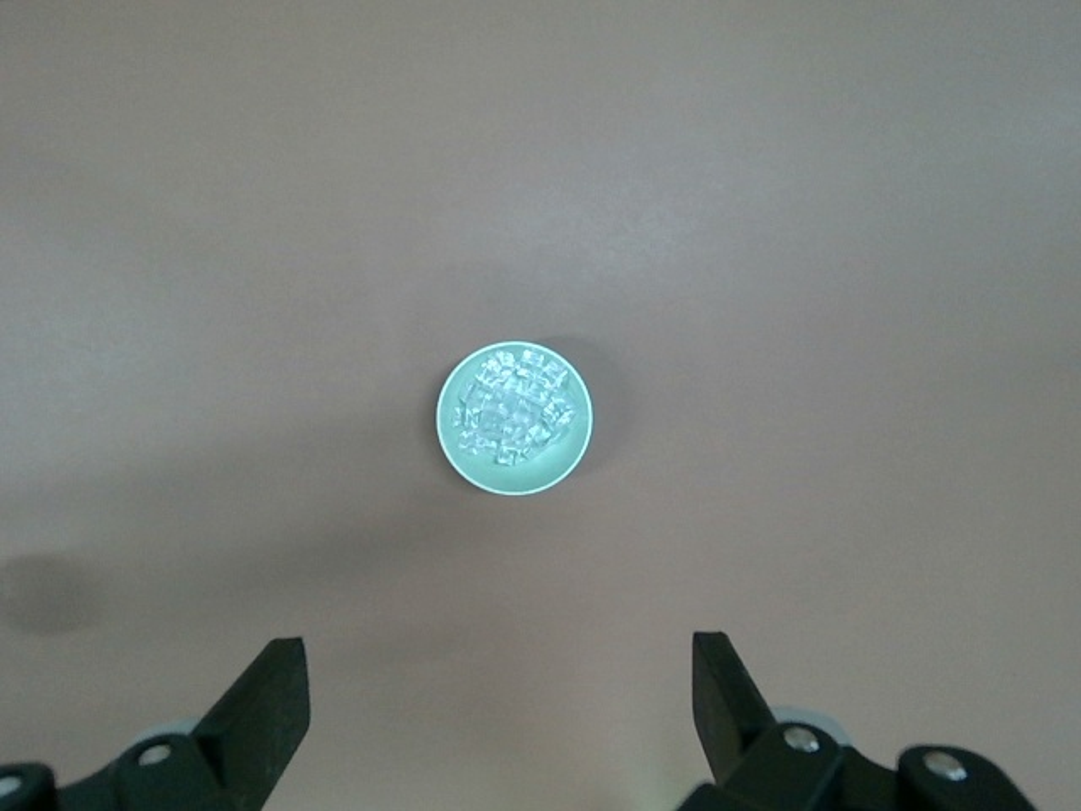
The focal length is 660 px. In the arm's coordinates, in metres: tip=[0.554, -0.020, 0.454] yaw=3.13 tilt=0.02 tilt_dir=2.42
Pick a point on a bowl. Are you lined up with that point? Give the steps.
Bowl: at (516, 421)
Where the gripper would land: (519, 412)
Offset right in the image ~ -0.004 m
Offset up in the image ~ -0.008 m
Image right, in the arm's axes = (cos(yaw), sin(yaw)) = (cos(3.13), sin(3.13)) = (-1.000, 0.012)
Image up, in the arm's axes = (-sin(yaw), cos(yaw)) = (-0.012, -1.000)
Move = offset right * image right + offset up * image up = -0.004 * (-1.000, 0.012) + (-0.008) * (-0.012, -1.000) = (0.004, 0.008) m
New position = tip + move = (0.554, -0.020) + (0.004, 0.008) = (0.558, -0.012) m
Distance to move = sqrt(0.004**2 + 0.008**2) = 0.009 m
Lined up (within 0.02 m)? 0.009 < 0.02, so yes
